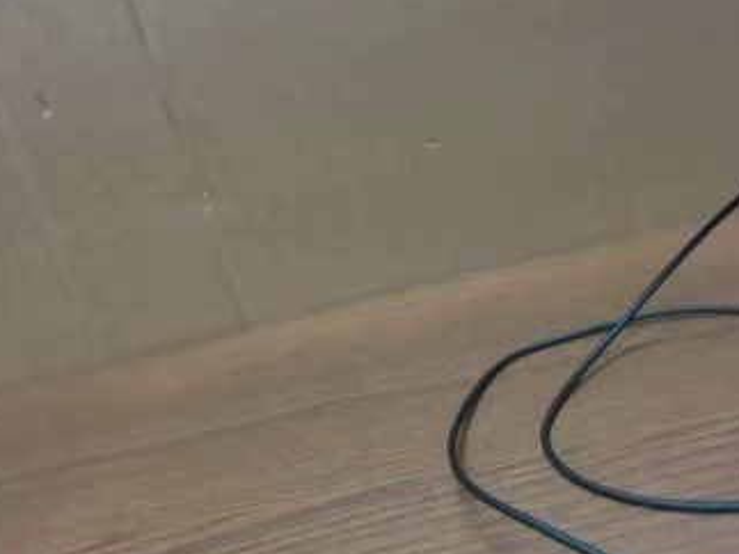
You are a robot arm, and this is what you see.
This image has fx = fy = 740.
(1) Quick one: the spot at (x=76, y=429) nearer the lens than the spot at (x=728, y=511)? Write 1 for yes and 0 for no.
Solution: 0
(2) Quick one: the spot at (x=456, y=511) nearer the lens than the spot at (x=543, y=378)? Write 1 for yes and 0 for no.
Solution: 1
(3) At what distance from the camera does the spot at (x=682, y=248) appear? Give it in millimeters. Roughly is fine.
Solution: 517
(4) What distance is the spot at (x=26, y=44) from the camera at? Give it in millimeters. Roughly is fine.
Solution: 581
